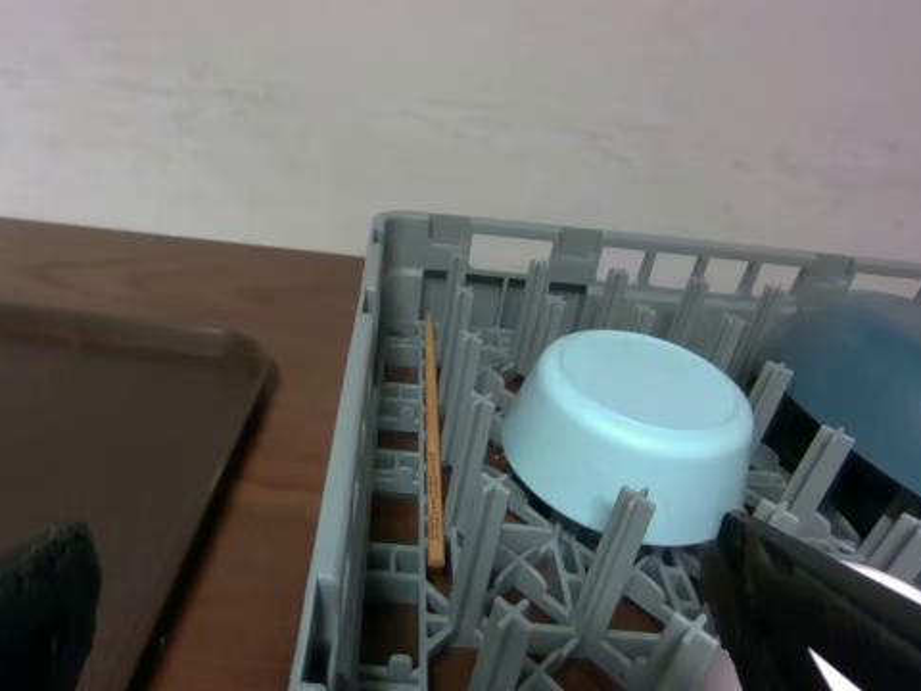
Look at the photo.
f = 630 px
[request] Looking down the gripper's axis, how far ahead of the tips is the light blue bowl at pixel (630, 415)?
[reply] 155 mm.
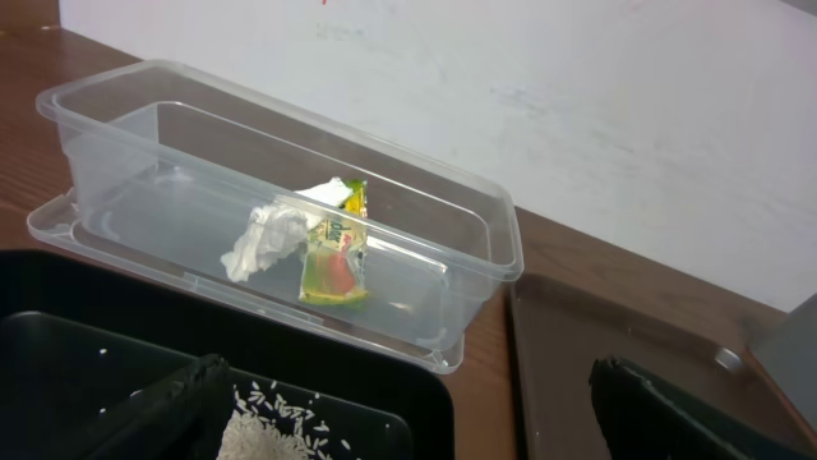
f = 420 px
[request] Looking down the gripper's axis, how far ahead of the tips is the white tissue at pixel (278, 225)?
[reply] 167 mm.
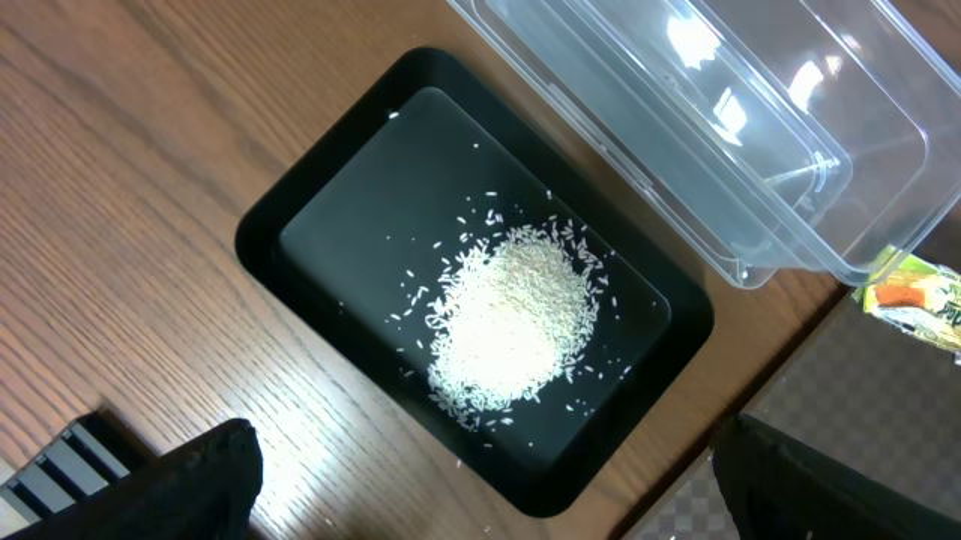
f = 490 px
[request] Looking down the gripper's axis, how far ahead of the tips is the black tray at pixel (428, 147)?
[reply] 281 mm.
